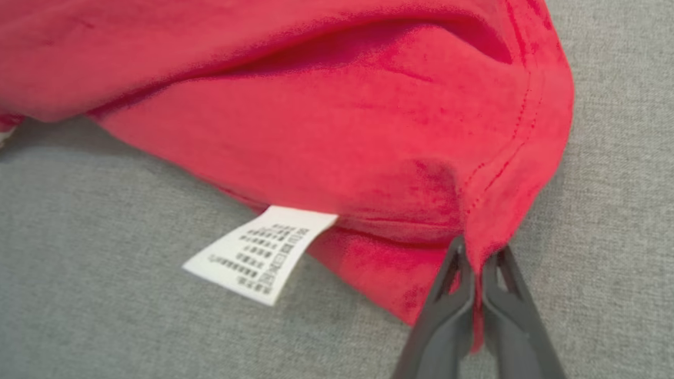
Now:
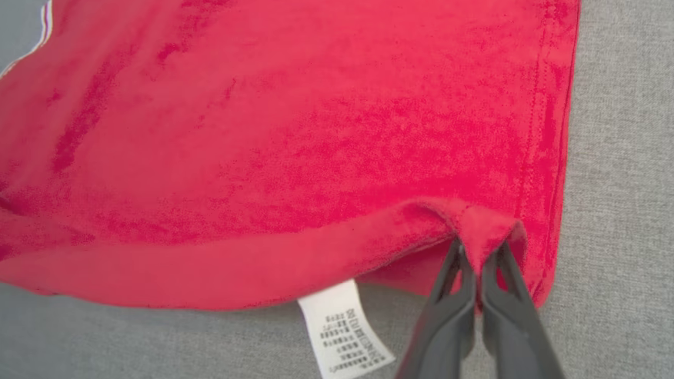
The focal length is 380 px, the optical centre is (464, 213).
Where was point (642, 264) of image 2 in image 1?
out of view
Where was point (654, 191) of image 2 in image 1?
out of view
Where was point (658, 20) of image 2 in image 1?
out of view
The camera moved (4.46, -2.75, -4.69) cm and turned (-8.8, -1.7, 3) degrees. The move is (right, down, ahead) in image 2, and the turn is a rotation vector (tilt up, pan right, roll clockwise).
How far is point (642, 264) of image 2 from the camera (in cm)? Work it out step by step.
In image 1: out of view, so can't triangulate
Estimated depth ≈ 16.4 cm
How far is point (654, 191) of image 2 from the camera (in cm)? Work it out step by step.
In image 1: out of view, so can't triangulate
Estimated depth ≈ 17.3 cm
